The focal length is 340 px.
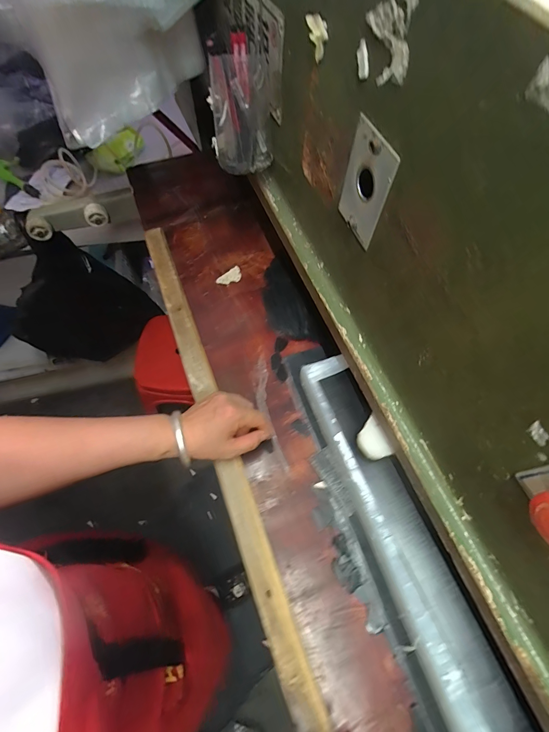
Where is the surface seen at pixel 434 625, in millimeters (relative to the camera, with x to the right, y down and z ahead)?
(154, 248, 328)

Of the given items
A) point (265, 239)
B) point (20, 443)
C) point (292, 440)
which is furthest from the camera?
point (265, 239)

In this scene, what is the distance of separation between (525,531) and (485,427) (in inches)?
3.16

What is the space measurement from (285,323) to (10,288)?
1104mm

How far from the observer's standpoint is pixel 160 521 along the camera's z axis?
1165 mm

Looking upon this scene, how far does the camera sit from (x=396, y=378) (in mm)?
358

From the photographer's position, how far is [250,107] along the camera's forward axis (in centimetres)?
41.4

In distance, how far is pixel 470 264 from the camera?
218 millimetres

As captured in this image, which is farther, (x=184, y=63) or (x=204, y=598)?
(x=204, y=598)

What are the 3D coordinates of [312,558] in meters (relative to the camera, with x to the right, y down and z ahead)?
(0.045, 0.225, 0.399)

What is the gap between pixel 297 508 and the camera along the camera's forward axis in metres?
0.422

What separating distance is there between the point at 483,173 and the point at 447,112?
4.7 cm

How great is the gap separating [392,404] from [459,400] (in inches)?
3.69

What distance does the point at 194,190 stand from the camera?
0.658 metres

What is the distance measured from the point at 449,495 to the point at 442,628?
12.8 centimetres

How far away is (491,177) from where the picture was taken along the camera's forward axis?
189 mm

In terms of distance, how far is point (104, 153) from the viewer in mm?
912

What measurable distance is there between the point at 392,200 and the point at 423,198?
36mm

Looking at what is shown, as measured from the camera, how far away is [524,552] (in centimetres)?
25.6

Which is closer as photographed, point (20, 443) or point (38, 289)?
point (20, 443)

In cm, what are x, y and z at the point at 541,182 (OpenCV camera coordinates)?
(13.0, -8.9, 16.6)

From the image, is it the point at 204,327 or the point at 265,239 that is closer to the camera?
the point at 204,327

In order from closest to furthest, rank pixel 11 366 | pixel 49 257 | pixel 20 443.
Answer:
pixel 20 443 → pixel 49 257 → pixel 11 366
